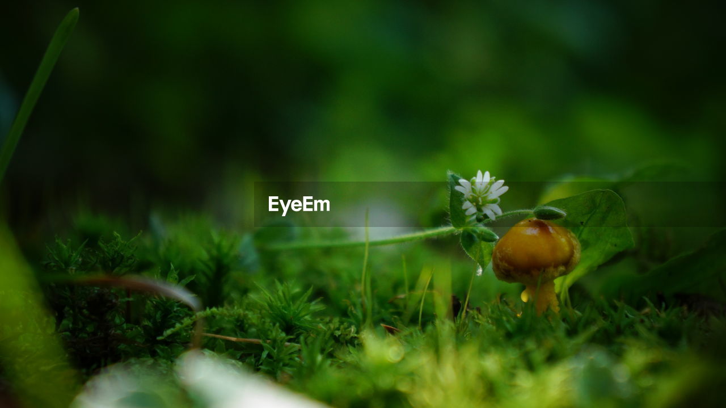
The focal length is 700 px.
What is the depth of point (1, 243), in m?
0.10
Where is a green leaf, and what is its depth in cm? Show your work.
Position in the image: (594, 230)
Endpoints: (565, 293), (604, 189)
Size in the image = √((604 − 565)² + (293 − 189)²) = 111 px
True size ≈ 1.7 cm
Distance = focal length × true size ÷ size in the image = 700 × 1.7 ÷ 111 = 10.7 cm
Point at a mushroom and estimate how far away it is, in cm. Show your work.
Position in the image: (536, 259)
Endpoints: (536, 218), (537, 314)
Size in the image = √((537 − 536)² + (314 − 218)²) = 96 px
True size ≈ 1.4 cm
Distance = focal length × true size ÷ size in the image = 700 × 1.4 ÷ 96 = 10.2 cm
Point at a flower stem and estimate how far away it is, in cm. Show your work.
Position in the image: (385, 240)
Endpoints: (263, 249), (531, 212)
Size in the image = √((531 − 263)² + (249 − 212)²) = 271 px
True size ≈ 5.0 cm
Distance = focal length × true size ÷ size in the image = 700 × 5.0 ÷ 271 = 12.9 cm
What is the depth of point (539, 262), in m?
0.10
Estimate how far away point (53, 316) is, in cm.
9.9
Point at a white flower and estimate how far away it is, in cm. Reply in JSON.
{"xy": [482, 195], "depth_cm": 10.9}
